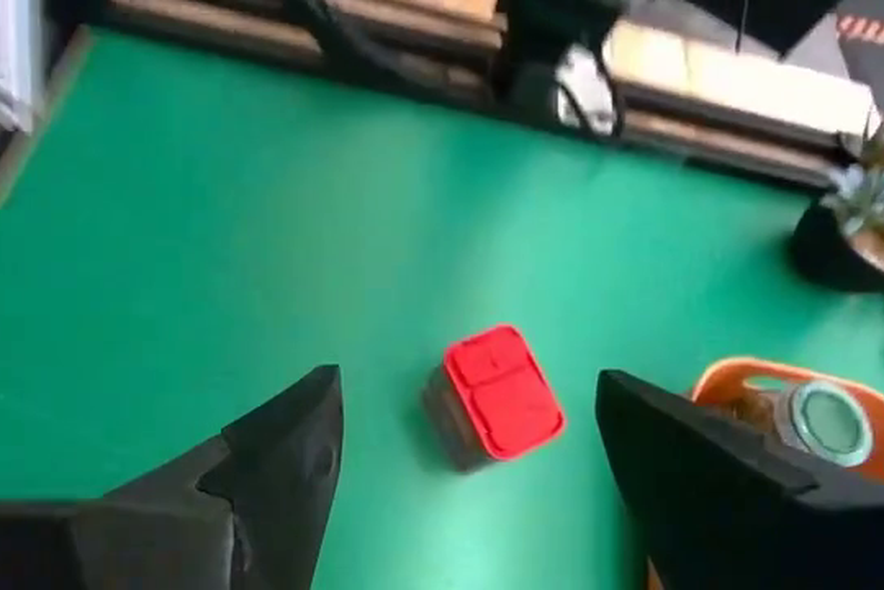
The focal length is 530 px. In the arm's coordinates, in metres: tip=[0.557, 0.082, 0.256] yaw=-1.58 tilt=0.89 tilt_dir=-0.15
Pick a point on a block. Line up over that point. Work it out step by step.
Block: at (496, 394)
Where the gripper would land: (369, 530)
Gap right in the image ≈ 0.054 m
Gap up in the image ≈ 0.058 m
Image right, in the arm's axes = (cos(yaw), sin(yaw)) = (cos(-1.58), sin(-1.58)) = (-0.009, -1.000)
Image up, in the arm's axes = (-sin(yaw), cos(yaw)) = (1.000, -0.009)
Move = gap right · image right + gap up · image up = 0.054 · (-0.009, -1.000) + 0.058 · (1.000, -0.009) = (0.058, -0.055) m
New position = tip + move = (0.557, 0.082) + (0.058, -0.055) = (0.615, 0.027) m
Length of the move = √(0.058² + (-0.055)²) = 0.080 m
Lined up before the move (within 0.02 m)? 0.080 ≥ 0.02, so no
